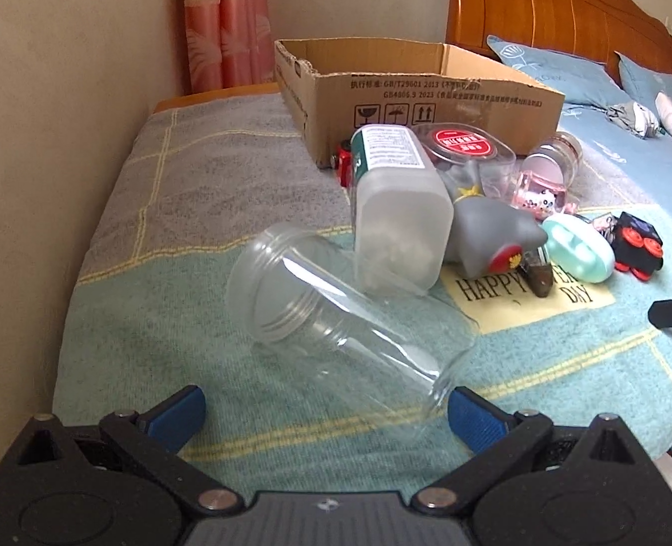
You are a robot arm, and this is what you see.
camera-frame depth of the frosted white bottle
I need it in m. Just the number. 0.156
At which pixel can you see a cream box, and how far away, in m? Not in frame.
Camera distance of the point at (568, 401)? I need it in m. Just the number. 0.145
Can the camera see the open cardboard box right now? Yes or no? Yes.
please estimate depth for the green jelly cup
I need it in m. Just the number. Not in frame.
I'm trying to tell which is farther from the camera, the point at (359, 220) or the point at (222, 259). point at (222, 259)
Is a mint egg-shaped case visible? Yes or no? Yes.
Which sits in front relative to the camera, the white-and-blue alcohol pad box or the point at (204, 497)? Not visible.
